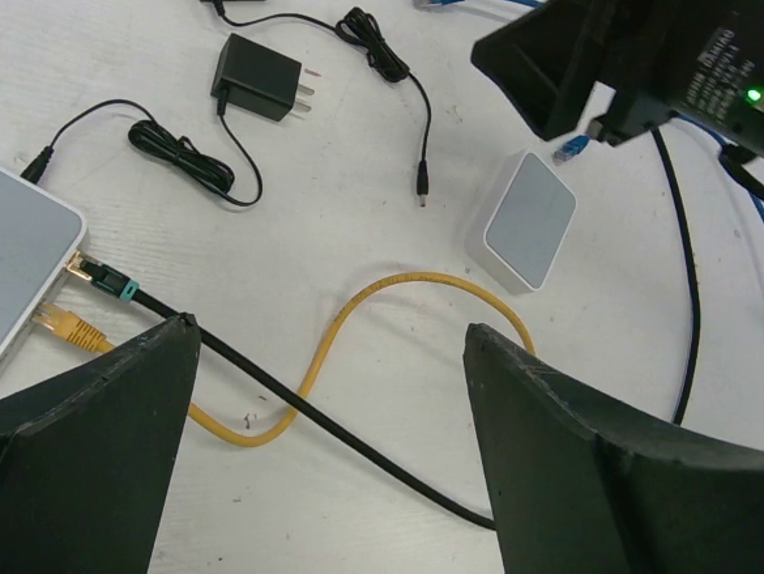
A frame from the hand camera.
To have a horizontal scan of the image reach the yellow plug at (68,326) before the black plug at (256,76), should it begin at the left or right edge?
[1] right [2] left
[2] left

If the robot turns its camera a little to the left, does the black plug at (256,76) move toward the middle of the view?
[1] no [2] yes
[2] yes

